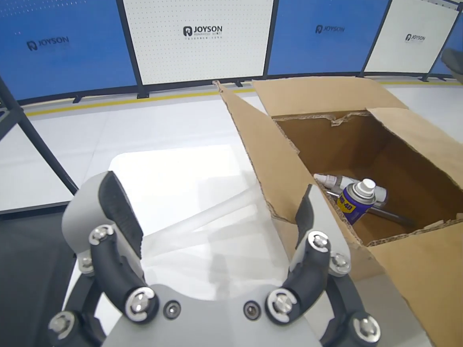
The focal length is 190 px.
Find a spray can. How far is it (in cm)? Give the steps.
Position in the image: (357, 197)
Endpoints: (346, 187), (368, 209)
Size in pixels = √((368 - 346)² + (209 - 187)²) = 31 px
Physical size ≈ 4.4 cm
Depth = focal length × physical size / size in pixels = 190 × 4.4 / 31 = 27.0 cm
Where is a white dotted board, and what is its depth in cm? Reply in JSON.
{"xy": [161, 4], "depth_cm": 168.5}
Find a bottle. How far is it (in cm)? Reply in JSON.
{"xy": [336, 182], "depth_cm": 39.1}
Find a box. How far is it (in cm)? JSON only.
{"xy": [336, 125], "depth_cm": 35.2}
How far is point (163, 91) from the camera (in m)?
2.297
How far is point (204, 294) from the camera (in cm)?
28.7
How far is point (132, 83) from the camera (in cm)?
212.1
